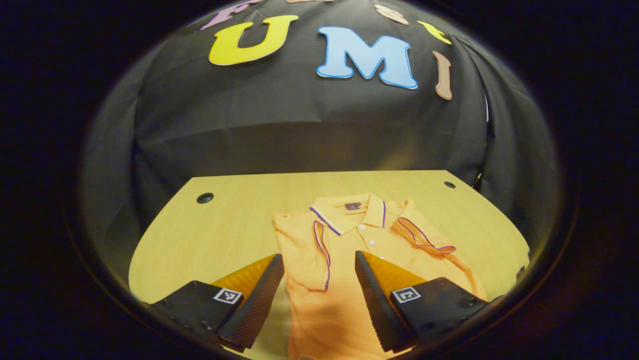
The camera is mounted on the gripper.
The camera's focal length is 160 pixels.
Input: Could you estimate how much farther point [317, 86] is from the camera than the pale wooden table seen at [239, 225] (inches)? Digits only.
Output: 4.4
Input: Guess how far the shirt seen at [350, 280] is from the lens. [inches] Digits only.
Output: 7.9
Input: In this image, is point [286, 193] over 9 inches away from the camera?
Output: Yes
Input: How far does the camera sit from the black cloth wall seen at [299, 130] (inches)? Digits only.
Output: 18.7
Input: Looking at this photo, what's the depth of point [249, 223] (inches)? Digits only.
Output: 12.3
